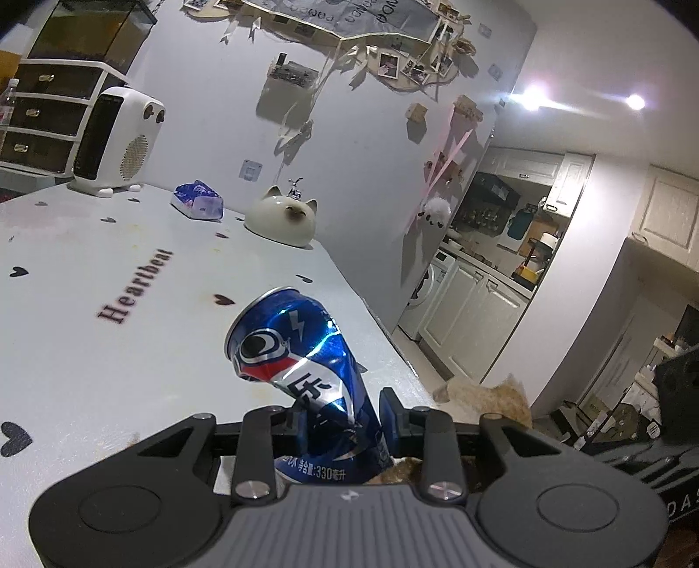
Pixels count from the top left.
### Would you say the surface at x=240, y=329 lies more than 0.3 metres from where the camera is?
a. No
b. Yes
a

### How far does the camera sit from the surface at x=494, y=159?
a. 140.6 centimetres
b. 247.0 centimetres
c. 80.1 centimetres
b

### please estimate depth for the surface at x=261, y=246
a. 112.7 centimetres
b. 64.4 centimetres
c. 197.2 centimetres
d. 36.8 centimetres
b

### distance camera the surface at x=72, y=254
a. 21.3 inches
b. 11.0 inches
b

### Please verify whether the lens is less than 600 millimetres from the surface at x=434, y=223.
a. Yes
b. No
b

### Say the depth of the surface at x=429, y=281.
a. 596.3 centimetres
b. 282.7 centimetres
b

